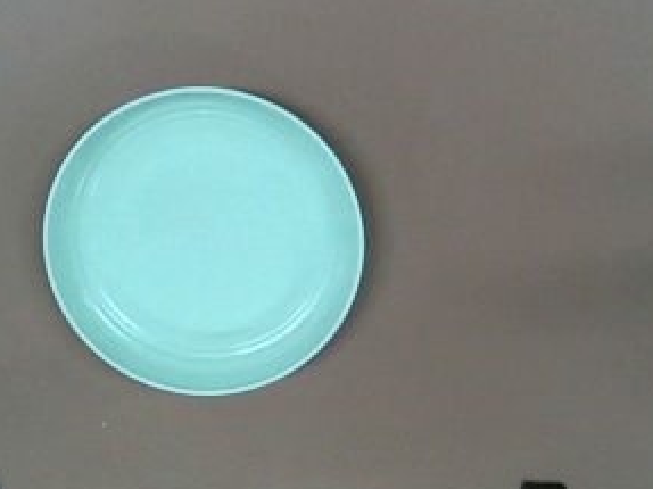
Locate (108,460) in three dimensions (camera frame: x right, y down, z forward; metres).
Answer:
(-0.150, 0.148, 0.617)

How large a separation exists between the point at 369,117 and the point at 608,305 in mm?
202

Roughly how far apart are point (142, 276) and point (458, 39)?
0.251 meters

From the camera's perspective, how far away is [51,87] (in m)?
0.546

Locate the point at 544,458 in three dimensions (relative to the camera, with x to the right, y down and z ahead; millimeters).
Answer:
(150, 146, 615)

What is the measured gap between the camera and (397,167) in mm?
559

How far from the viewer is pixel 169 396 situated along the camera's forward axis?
0.604m

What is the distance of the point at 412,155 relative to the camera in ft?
1.828

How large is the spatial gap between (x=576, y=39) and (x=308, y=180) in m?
0.188

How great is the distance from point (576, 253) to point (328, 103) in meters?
0.189

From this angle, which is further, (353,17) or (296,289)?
(296,289)

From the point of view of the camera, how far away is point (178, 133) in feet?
1.793

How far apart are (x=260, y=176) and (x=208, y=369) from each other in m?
0.132

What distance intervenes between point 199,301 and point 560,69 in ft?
0.898

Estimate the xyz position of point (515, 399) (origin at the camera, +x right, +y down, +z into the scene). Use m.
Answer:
(0.127, 0.104, 0.603)

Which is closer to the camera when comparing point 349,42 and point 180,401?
point 349,42

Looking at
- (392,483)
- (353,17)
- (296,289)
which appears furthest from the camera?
(392,483)

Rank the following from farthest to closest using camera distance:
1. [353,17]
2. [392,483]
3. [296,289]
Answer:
[392,483], [296,289], [353,17]

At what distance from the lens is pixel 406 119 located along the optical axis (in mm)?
551

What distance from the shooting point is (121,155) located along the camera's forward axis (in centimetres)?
55.0

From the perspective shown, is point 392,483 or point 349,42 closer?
point 349,42

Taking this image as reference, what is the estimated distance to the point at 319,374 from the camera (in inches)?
23.57

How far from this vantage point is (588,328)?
0.589 m
